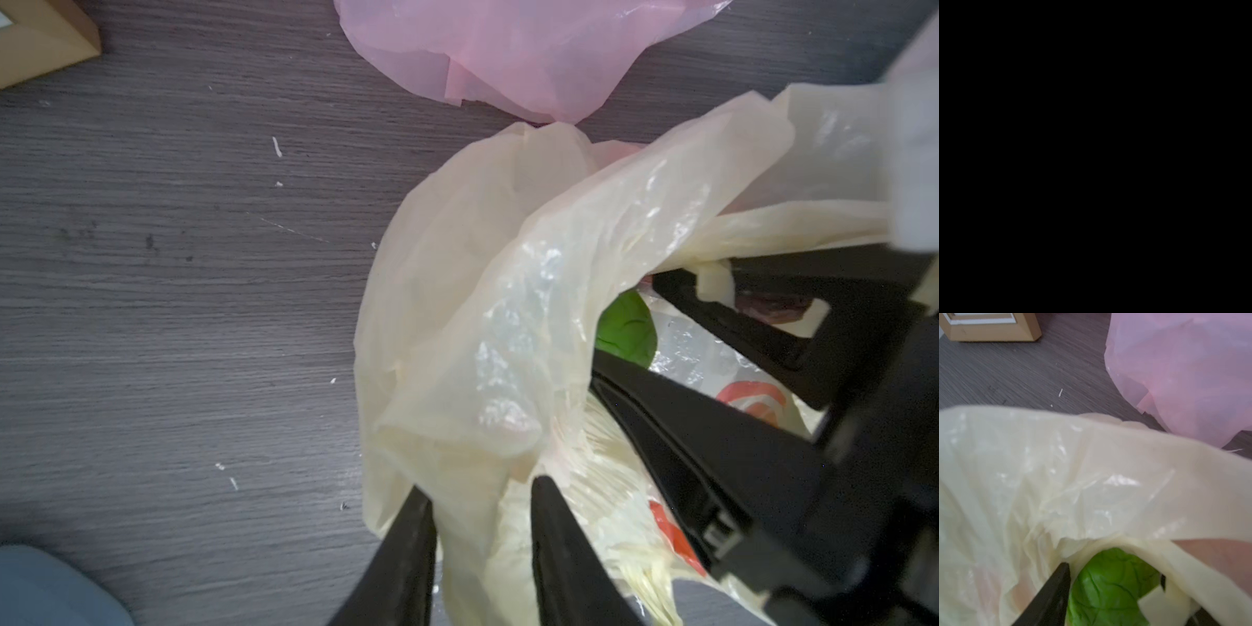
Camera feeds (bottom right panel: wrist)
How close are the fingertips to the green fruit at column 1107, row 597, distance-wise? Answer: Approx. 0.014m
